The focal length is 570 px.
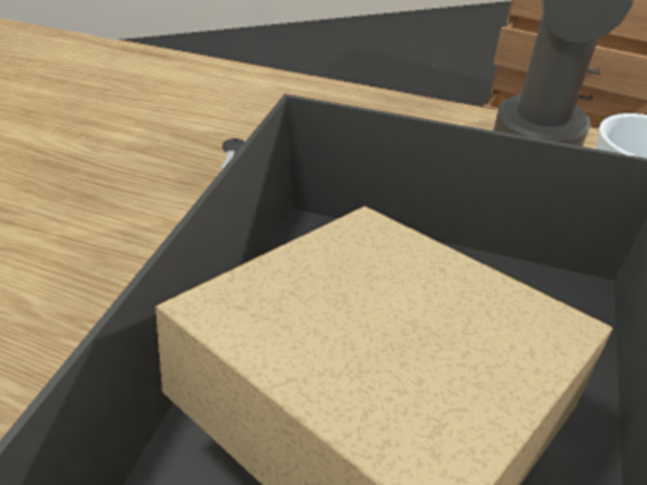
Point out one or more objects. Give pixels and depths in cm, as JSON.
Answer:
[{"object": "box", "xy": [379, 390], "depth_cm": 25.3}]

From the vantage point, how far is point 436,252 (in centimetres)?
35.6

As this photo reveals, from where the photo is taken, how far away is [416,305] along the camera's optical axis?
0.309m

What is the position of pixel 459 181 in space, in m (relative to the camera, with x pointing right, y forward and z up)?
(0.111, 0.469, 0.050)

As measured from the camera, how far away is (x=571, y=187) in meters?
0.439

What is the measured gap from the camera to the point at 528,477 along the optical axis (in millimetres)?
355

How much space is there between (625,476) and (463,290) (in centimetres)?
16.0

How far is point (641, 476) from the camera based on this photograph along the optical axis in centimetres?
32.6

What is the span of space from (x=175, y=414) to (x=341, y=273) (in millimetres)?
159

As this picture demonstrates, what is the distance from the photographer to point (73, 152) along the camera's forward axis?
62.3cm

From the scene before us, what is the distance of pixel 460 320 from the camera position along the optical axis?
11.84 inches

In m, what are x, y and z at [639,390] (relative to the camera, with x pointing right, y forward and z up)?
(0.200, 0.360, -0.094)

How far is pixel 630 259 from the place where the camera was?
1.473 ft
